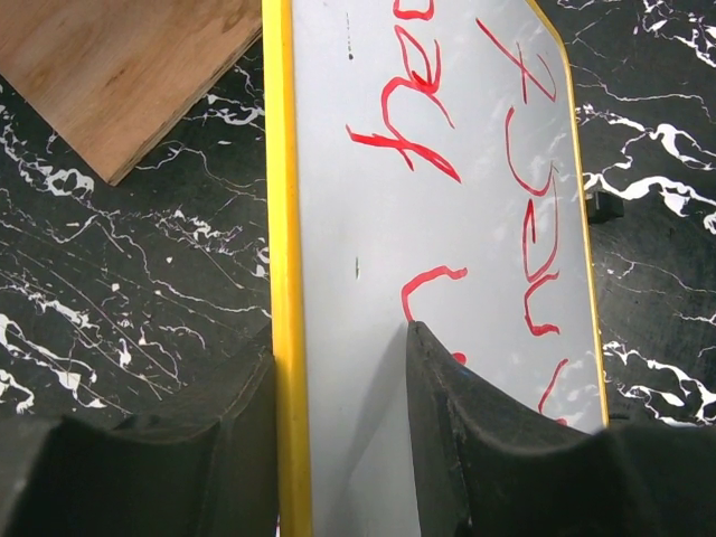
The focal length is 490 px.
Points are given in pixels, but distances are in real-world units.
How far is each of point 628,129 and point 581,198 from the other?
7.7 cm

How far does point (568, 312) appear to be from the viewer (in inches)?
11.05

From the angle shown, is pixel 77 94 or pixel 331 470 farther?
pixel 77 94

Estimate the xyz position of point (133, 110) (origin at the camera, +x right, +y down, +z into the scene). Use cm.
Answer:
(-17.8, -12.6, 38.2)

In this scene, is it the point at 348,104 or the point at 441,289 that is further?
the point at 441,289

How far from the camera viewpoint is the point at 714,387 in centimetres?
32.9

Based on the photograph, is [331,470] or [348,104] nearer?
[331,470]

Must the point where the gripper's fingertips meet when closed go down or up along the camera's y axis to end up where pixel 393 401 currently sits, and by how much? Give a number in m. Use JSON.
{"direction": "down", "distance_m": 0.019}

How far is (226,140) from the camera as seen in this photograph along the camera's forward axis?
384 mm

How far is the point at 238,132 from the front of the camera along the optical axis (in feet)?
1.259

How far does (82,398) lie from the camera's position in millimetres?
368

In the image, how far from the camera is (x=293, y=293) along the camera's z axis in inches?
4.46

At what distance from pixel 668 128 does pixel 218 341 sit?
1.211 feet

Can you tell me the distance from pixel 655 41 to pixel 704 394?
259 mm

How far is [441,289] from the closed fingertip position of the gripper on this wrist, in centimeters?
3.9

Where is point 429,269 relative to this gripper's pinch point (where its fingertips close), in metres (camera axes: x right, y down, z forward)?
(0.027, -0.019, 0.013)

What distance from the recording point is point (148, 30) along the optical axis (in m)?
0.389

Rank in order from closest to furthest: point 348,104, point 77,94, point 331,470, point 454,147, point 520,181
point 331,470, point 348,104, point 454,147, point 520,181, point 77,94

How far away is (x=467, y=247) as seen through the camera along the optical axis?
0.186 m

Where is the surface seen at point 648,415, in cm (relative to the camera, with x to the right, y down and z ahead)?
(20.0, 10.2, 33.1)

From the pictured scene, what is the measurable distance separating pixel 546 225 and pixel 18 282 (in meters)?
0.398

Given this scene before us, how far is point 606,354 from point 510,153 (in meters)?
0.187

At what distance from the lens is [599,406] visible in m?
0.300

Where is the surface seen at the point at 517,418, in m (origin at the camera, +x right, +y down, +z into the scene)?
(0.025, 0.023, 0.075)

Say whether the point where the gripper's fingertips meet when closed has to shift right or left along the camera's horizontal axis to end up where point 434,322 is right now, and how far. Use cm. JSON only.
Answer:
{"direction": "right", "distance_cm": 2.9}

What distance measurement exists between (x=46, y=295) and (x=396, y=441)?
35.8 centimetres

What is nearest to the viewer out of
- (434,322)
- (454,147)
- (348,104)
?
(348,104)
